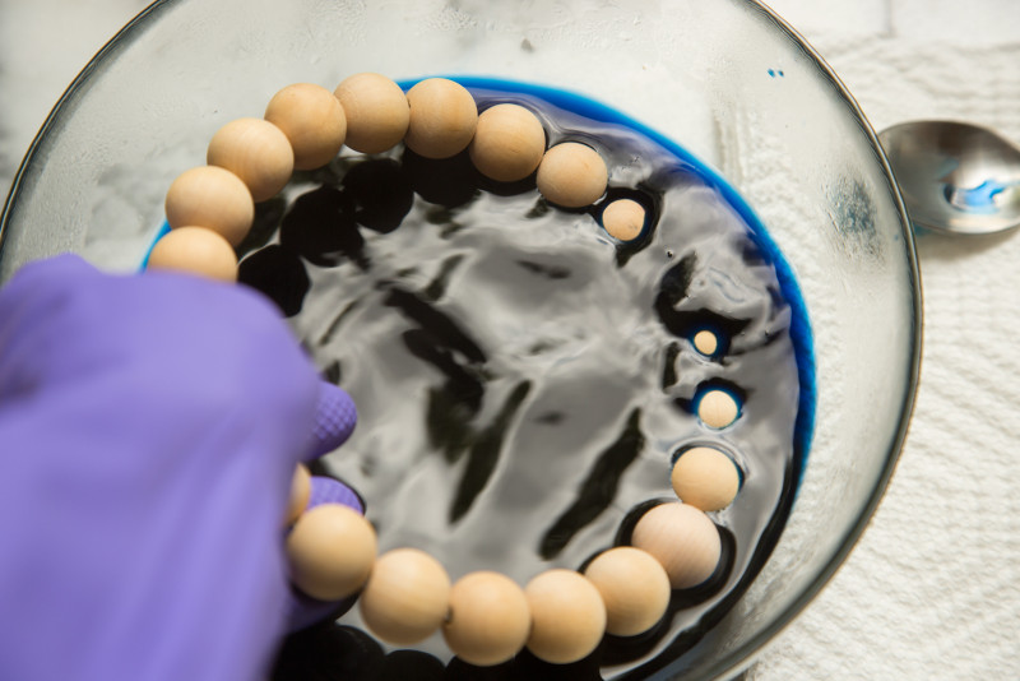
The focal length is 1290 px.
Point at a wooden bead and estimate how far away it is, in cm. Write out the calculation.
Pixel: (486, 619)
Opposite edges: (482, 666), (491, 573)
Size in pixels = √((491 - 482)² + (666 - 573)²) = 93 px
Actual size ≈ 2.0 cm
Depth = focal length × actual size / size in pixels = 1290 × 2.0 / 93 = 27.7 cm
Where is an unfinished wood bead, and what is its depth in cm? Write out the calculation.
Pixel: (330, 551)
Opposite edges: (318, 598), (342, 505)
Size in pixels = √((342 - 318)² + (598 - 505)²) = 96 px
Actual size ≈ 2.0 cm
Depth = focal length × actual size / size in pixels = 1290 × 2.0 / 96 = 26.9 cm
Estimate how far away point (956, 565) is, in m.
0.358
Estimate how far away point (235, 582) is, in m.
0.224
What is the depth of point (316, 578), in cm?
26.7
